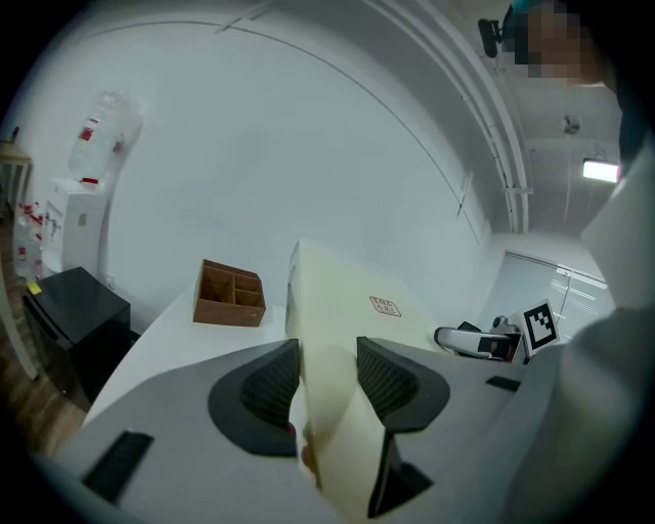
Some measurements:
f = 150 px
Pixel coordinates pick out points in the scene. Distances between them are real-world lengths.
As the crow flies, the spot at pixel <281, 278> to the spot at pixel <258, 290> is 0.344 metres.
As the crow flies, the spot at pixel <358, 162> to the spot at pixel <426, 243> is 0.864 metres.
As the crow flies, the spot at pixel <438, 281> to the spot at pixel <416, 201> is 0.895 metres.
The depth gap between the spot at pixel <258, 290> and the farther spot at pixel <438, 281> is 0.912 metres.
